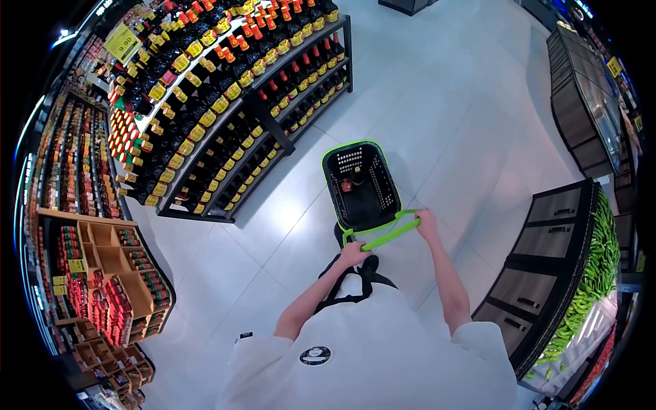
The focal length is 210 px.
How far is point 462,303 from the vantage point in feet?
1.297

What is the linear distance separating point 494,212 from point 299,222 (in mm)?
1799

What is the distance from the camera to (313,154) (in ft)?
5.614

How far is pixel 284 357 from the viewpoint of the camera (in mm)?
238

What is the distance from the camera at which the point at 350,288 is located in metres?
0.549

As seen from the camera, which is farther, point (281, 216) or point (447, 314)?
point (281, 216)

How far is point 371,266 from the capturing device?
1.525 meters

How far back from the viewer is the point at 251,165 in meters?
1.410

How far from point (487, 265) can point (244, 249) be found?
7.315 ft

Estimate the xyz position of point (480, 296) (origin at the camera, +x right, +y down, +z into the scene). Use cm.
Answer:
(136.8, 88.5, 143.4)

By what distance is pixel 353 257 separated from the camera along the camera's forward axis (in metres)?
0.628

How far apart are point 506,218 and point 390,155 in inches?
53.01

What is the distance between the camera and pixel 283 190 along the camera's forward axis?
166.1 cm

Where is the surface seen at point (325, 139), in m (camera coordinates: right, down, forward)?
(-0.066, -0.546, 1.787)

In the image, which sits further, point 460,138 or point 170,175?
point 460,138

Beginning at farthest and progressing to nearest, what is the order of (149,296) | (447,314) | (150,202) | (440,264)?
(149,296)
(150,202)
(440,264)
(447,314)

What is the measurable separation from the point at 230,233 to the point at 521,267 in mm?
2681

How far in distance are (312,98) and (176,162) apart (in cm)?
109.4

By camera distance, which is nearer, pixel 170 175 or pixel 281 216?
pixel 170 175

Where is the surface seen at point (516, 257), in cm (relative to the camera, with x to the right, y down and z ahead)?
(172.5, 52.7, 135.4)

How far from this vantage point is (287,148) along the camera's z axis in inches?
64.23

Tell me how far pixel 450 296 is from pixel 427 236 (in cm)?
22.3

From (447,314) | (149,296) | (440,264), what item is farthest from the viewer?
(149,296)
